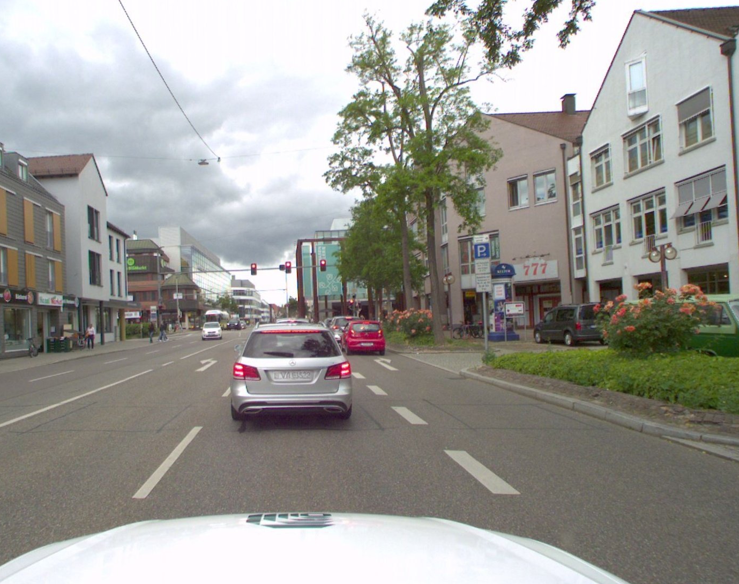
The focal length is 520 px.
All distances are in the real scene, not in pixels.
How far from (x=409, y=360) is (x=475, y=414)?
415 inches

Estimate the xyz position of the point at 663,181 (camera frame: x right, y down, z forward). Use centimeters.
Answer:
(1318, -493, 2703)

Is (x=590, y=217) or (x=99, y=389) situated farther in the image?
(x=590, y=217)

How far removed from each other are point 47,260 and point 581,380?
2839 cm

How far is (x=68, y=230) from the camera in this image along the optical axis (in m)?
31.9

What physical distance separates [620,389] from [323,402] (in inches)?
198

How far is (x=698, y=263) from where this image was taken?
82.8 feet

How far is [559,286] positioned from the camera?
133 ft

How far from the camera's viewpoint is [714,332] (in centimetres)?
1288

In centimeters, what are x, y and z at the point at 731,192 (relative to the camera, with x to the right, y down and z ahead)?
(1383, -381, 2344)

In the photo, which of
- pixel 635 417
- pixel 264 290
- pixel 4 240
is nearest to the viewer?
pixel 635 417

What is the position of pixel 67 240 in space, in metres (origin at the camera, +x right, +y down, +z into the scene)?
(-20.20, -3.44, 31.91)

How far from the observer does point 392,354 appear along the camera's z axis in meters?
22.1

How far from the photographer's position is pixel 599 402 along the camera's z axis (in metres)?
8.81

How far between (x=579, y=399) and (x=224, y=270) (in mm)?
39469

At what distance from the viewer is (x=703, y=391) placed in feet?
26.6

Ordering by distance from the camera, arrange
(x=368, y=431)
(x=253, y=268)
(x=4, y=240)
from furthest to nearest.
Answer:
(x=253, y=268), (x=4, y=240), (x=368, y=431)

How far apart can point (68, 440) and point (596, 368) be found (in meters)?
8.68

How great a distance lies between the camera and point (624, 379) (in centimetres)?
910

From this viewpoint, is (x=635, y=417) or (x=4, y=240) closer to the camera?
(x=635, y=417)

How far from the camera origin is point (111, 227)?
44374 mm

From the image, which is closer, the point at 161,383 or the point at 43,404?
the point at 43,404

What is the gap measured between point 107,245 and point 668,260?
34.8 m
